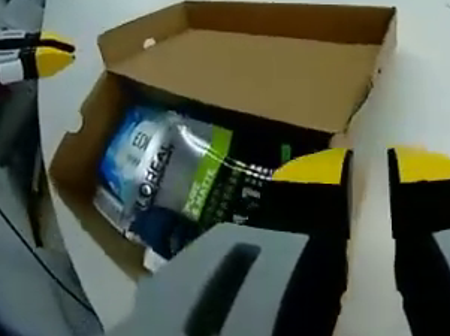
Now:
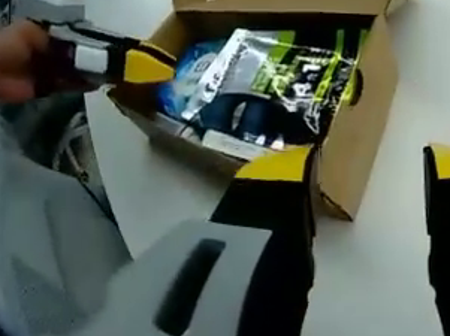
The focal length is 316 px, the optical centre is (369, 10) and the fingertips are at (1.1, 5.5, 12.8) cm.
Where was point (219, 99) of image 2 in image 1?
[153, 211]
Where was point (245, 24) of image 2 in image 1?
[184, 105]
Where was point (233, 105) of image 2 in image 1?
[169, 225]
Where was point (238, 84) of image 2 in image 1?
[172, 196]
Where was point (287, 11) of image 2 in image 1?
[230, 95]
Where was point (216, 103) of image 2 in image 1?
[151, 216]
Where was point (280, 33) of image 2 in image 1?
[216, 132]
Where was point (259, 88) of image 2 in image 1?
[193, 212]
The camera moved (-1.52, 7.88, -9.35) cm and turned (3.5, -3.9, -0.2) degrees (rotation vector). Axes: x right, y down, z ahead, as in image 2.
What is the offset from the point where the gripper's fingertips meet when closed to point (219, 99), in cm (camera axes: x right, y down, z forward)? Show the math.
Match in image 1: (153, 211)
Lens distortion: too large to triangulate
Estimated depth ≈ 25.1 cm
Right of the camera ≈ -13.4 cm
Down from the camera ≈ 7.9 cm
Offset = (right, down, depth) − fingertips = (-13.4, 7.9, 25.1) − (1.1, 5.5, 12.8) = (-14.5, 2.4, 12.3) cm
Would closing now pinch that exact spot? no
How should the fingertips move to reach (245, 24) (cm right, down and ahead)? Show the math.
Match in image 1: (184, 105)
Lens distortion: too large to triangulate
Estimated depth ≈ 33.0 cm
Right of the camera ≈ -13.6 cm
Down from the camera ≈ 1.6 cm
Offset = (right, down, depth) − fingertips = (-13.6, 1.6, 33.0) − (1.1, 5.5, 12.8) = (-14.7, -3.9, 20.2) cm
Would closing now pinch that exact spot? no
